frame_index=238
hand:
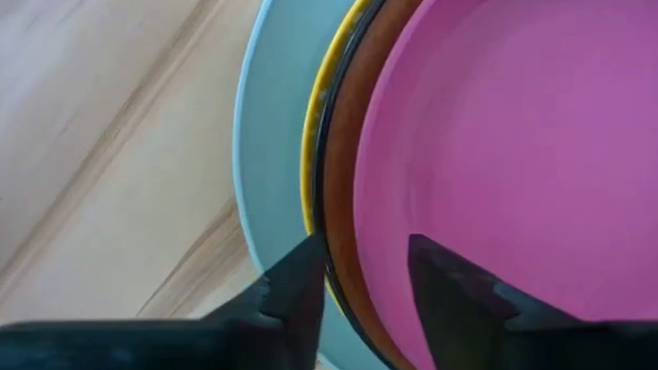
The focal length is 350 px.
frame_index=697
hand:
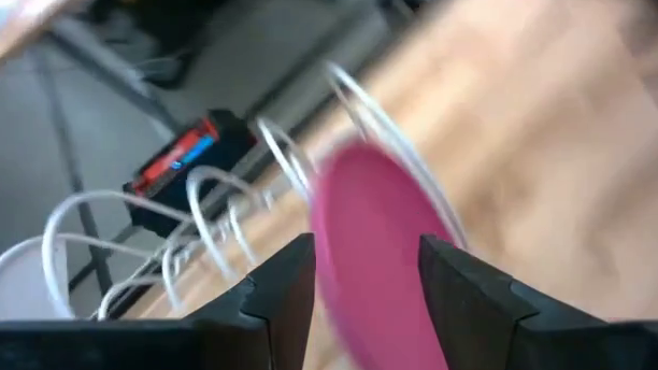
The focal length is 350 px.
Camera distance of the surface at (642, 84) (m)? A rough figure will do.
0.34
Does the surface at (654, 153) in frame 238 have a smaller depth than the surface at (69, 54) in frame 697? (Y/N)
Y
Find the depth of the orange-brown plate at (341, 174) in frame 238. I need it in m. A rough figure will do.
0.12
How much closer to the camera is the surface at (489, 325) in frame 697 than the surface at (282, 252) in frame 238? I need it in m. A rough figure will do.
0.08
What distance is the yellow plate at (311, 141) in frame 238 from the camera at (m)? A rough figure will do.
0.12
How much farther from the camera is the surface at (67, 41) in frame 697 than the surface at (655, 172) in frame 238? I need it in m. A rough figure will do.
1.43
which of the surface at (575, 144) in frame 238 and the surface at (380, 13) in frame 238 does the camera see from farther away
surface at (575, 144) in frame 238
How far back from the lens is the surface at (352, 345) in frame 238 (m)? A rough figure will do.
0.15
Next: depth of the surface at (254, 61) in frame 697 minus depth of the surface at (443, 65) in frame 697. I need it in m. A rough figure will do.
1.51
